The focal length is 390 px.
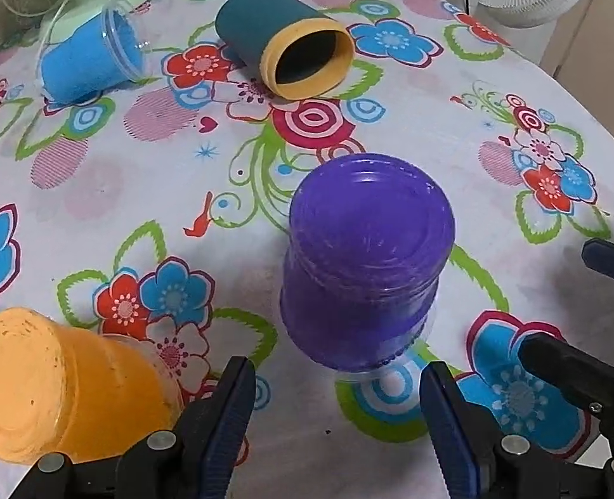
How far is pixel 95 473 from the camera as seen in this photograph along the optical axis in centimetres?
6.9

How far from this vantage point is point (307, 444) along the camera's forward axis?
157 millimetres

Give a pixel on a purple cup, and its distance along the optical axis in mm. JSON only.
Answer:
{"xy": [368, 267], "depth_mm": 111}

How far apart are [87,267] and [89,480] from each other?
16.4 centimetres

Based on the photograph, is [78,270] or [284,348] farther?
[78,270]

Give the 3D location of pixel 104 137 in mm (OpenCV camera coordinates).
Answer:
(-152, -84, 255)

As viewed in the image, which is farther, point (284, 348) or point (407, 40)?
point (407, 40)

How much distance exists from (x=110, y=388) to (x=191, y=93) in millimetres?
226

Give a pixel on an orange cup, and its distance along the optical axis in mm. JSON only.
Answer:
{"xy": [57, 394], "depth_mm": 93}

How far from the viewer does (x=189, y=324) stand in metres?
0.19

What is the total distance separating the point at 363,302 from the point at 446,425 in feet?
0.14

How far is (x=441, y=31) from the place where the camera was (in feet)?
1.04

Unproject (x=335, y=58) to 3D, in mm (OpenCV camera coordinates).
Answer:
(19, -142, 263)

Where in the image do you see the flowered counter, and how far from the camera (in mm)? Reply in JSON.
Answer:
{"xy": [89, 216], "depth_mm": 221}

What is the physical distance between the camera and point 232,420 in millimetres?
92

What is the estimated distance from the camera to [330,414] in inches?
6.45

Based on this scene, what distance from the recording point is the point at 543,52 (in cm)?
102.3

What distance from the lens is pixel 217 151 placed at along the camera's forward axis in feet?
0.79

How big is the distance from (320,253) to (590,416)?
173mm

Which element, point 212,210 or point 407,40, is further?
point 407,40
